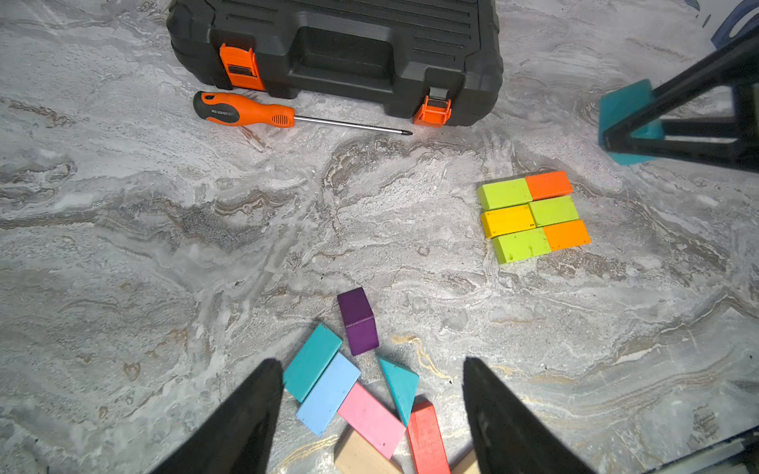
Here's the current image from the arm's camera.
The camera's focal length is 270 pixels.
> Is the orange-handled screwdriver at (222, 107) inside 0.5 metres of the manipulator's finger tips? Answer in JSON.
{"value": true}
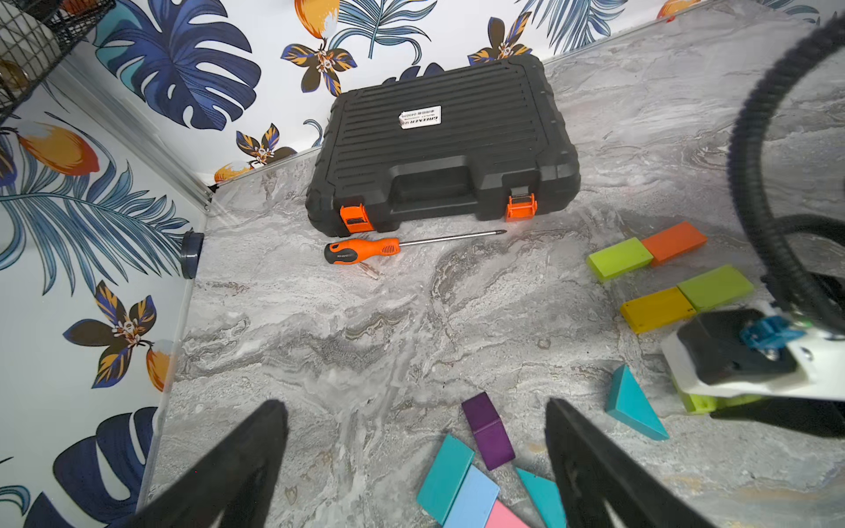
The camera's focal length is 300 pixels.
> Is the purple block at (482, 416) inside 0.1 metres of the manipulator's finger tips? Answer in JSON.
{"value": false}
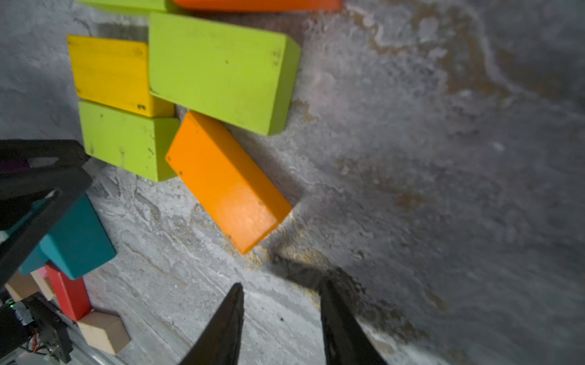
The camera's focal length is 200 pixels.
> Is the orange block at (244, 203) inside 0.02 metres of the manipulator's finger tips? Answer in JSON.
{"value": false}
